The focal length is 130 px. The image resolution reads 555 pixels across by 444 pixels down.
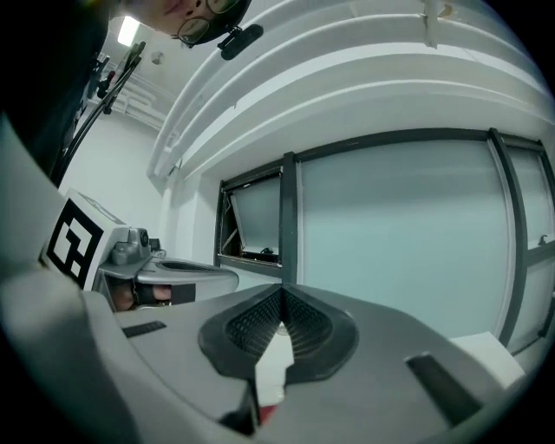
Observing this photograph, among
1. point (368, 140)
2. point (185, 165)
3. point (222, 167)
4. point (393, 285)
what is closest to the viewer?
point (393, 285)

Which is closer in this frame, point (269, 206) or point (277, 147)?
point (277, 147)

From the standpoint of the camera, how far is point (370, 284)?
0.618 m

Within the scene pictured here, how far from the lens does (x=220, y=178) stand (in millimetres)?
1358

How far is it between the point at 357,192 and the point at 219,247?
135.9cm

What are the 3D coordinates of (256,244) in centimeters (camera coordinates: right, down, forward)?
(-24.4, 24.5, 138.4)

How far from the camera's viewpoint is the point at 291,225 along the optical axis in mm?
856

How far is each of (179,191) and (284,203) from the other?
5.301 ft

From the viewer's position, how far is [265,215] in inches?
47.91

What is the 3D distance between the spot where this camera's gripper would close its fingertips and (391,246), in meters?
0.792

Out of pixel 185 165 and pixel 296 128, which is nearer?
pixel 296 128

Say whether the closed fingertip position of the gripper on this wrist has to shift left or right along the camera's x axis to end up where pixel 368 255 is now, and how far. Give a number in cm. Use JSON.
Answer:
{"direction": "right", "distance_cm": 51.5}

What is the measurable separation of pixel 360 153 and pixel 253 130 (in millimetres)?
782

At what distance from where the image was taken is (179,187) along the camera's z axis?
1565mm

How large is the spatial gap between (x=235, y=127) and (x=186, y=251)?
1265mm

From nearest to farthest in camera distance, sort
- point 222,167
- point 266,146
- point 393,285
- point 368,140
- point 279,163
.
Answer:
point 393,285 < point 368,140 < point 266,146 < point 279,163 < point 222,167

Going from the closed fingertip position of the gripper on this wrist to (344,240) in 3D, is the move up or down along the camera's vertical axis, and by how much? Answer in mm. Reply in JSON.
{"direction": "down", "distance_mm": 63}

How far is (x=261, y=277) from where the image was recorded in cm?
103.4

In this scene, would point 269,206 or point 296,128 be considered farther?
point 269,206

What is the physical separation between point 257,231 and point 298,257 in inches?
22.82

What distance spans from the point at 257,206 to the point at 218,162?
0.552 meters

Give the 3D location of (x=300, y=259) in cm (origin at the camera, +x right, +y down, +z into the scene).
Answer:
(14.8, 26.5, 87.8)

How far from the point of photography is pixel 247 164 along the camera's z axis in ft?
3.615

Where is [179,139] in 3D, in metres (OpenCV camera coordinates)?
(-0.960, -0.792, 0.959)

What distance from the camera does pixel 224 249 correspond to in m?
1.376

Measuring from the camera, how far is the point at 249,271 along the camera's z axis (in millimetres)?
1118

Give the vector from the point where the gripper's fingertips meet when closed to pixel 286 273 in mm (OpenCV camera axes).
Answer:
(57, 292, 723)
